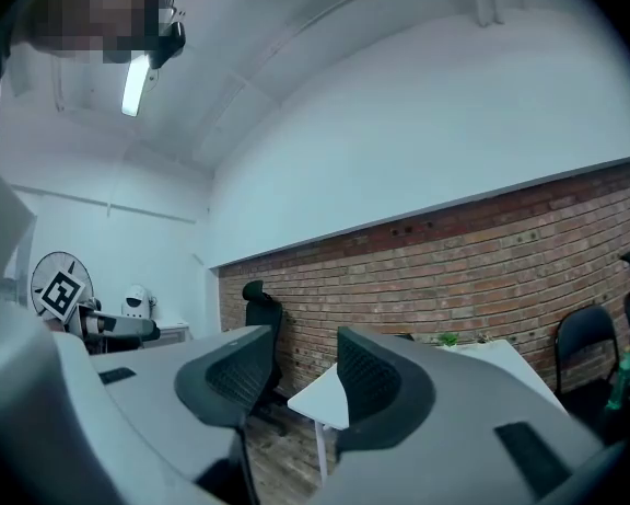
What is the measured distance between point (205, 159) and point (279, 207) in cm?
210.8

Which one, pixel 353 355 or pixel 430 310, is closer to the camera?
pixel 353 355

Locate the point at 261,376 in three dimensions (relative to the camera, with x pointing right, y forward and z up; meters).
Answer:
(-0.035, 0.095, -0.085)

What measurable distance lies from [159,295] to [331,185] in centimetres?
234.2

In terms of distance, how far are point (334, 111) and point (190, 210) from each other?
91.96 inches

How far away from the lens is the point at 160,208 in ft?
5.601

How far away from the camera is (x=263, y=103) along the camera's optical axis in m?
1.477

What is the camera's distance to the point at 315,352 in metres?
1.121

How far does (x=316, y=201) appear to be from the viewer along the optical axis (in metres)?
1.057

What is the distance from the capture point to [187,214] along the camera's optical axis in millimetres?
2028

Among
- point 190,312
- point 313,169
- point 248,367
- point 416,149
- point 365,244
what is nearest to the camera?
point 248,367

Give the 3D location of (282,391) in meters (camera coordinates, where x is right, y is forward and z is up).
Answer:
(-0.287, 1.268, -1.300)

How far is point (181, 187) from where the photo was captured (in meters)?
1.978

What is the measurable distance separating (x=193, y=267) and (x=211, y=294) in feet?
1.509

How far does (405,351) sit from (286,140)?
5.472 feet

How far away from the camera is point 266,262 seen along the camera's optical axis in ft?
5.097

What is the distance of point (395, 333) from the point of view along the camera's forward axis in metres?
0.833

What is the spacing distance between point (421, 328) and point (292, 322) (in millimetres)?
925

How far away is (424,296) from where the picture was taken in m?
0.772

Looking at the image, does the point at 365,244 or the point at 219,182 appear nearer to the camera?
the point at 365,244

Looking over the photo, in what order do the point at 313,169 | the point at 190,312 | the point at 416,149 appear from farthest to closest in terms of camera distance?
the point at 190,312
the point at 313,169
the point at 416,149

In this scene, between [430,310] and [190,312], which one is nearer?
[430,310]

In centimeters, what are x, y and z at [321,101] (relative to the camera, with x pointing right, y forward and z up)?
(6.4, 109.3, 127.5)
